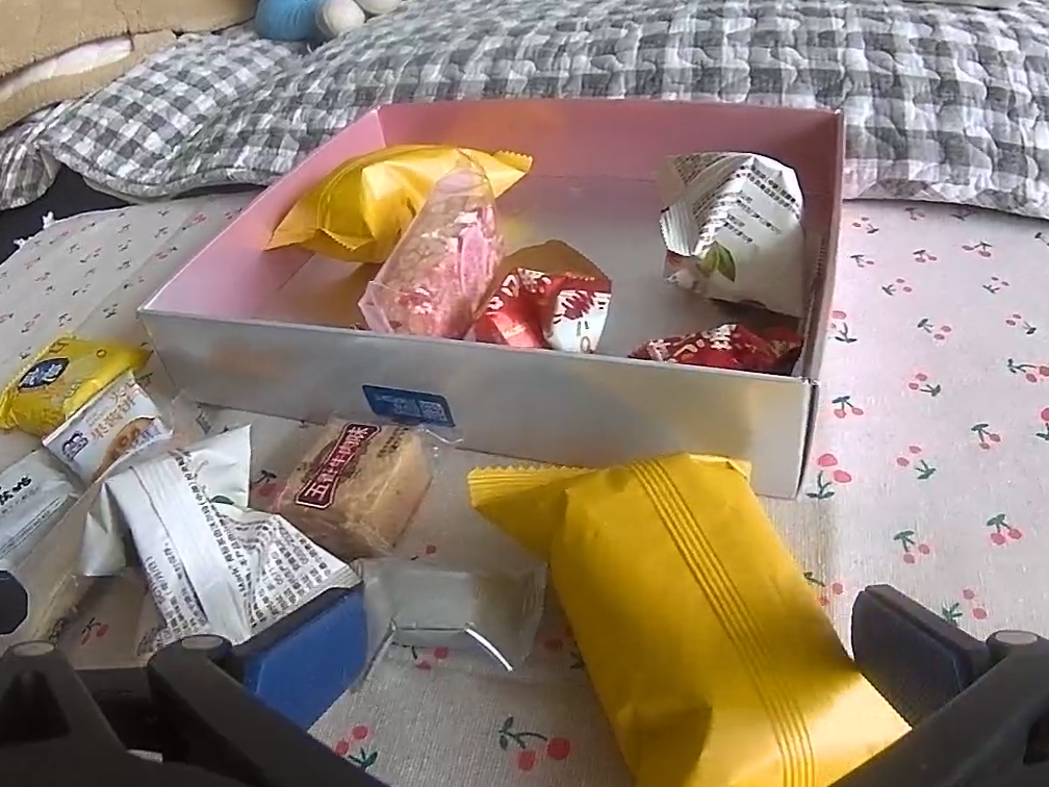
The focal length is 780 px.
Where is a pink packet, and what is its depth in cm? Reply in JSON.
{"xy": [433, 286], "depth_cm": 24.7}
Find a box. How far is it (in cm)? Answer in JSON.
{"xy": [241, 329], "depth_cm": 24.7}
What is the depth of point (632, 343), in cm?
28.5
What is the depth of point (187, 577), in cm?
17.1
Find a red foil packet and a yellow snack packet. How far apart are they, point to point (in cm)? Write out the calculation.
Red foil packet: pixel (750, 343), depth ~ 23.0 cm
Yellow snack packet: pixel (727, 686), depth ~ 14.0 cm
Gap in the image plane ~ 7.6 cm
Depth gap = 23.0 - 14.0 = 9.0 cm
Straight-line distance = sqrt(gap in the image plane**2 + depth gap**2) = sqrt(7.6**2 + 9.0**2) = 11.8 cm
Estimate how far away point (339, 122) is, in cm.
44.0
